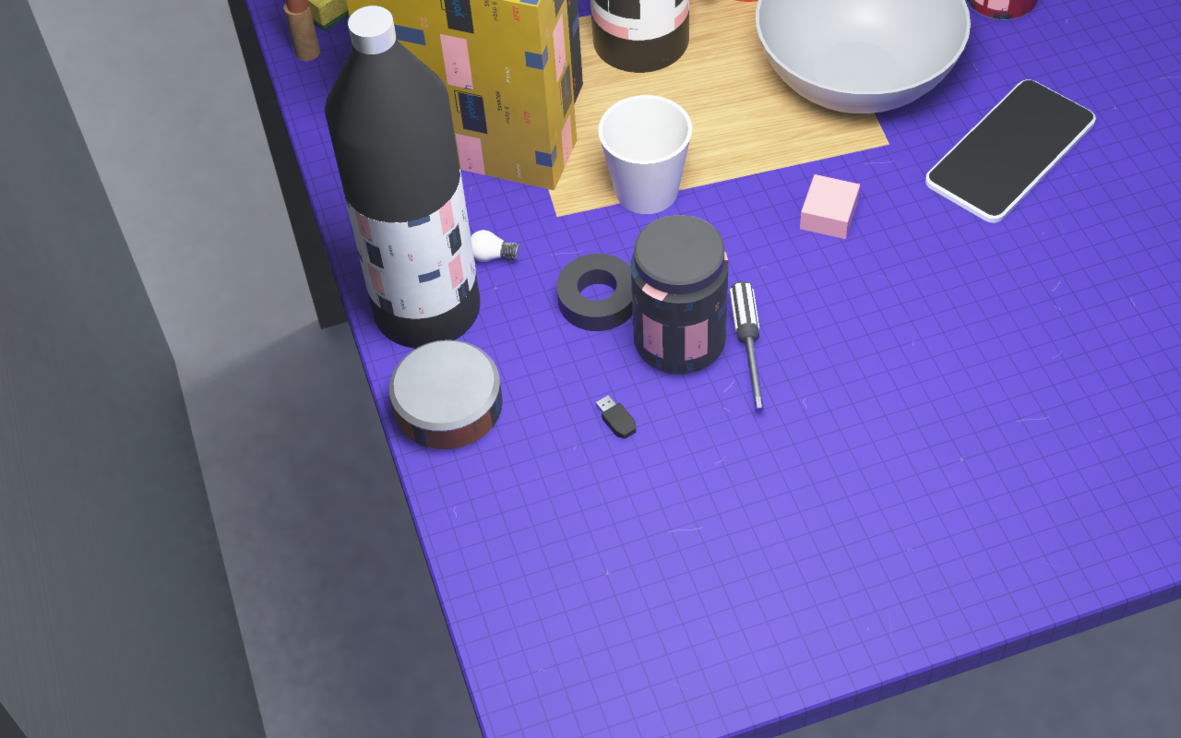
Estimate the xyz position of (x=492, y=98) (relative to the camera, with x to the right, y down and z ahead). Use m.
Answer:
(-0.080, -0.220, 1.408)

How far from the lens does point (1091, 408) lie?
1326 mm

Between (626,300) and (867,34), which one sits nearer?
(626,300)

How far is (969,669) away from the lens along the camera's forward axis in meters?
1.231

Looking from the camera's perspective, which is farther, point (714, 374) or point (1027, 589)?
point (714, 374)

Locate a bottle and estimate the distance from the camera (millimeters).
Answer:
(402, 186), 1231 millimeters

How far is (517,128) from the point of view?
1429mm

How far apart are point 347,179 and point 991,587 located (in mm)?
547

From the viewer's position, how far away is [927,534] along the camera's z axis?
126.8cm

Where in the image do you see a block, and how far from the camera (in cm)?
[829,207], 142.5 cm

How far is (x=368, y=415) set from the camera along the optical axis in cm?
246.6

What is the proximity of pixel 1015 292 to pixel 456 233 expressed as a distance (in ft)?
1.489

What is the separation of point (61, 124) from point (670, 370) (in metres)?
0.911

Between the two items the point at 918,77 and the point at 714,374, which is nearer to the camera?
the point at 714,374

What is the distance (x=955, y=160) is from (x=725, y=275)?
0.959ft

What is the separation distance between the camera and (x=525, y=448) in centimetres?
132.7

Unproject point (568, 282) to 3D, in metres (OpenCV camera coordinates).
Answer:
(-0.017, -0.070, 1.396)

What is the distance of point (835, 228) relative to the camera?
1.426 m

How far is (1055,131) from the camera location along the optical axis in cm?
148.2
